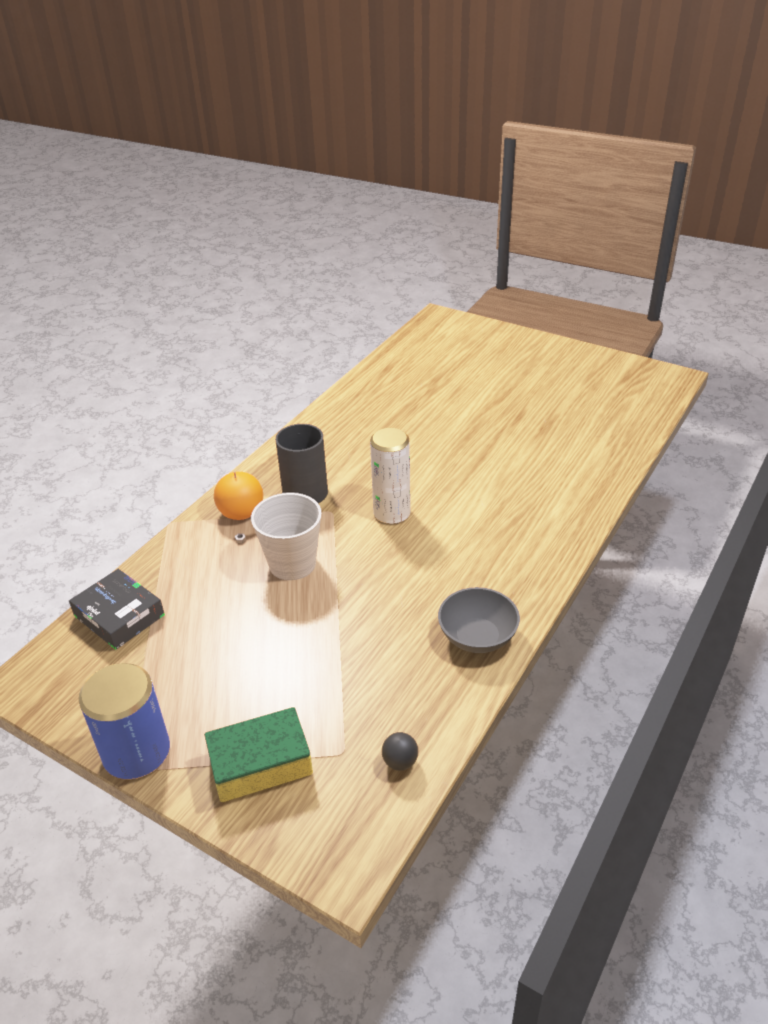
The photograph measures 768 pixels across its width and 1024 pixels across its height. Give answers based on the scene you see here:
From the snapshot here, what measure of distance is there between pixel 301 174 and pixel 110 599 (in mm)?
3489

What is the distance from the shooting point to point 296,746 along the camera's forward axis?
3.088ft

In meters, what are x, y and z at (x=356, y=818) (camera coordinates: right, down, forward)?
(-0.028, 0.314, 0.920)

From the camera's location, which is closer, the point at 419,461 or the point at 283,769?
the point at 283,769

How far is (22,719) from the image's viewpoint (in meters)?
1.028

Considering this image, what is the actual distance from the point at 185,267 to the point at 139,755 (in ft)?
9.272

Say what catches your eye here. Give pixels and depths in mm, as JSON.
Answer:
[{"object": "bowl", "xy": [478, 619], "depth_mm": 1121}, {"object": "mug", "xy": [302, 464], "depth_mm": 1255}]

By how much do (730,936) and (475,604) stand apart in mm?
798

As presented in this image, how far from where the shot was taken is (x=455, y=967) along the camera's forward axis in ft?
4.692

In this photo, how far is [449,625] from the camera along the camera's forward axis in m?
1.104

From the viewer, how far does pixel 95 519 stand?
2.308m

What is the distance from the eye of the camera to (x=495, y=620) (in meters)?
1.115

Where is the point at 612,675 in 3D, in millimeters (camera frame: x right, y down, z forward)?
(476, 341, 1871)

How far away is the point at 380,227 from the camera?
3687mm

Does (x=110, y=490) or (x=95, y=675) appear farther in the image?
(x=110, y=490)

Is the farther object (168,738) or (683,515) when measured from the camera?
(683,515)

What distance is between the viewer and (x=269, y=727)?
961mm

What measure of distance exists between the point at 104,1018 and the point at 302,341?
6.878 ft
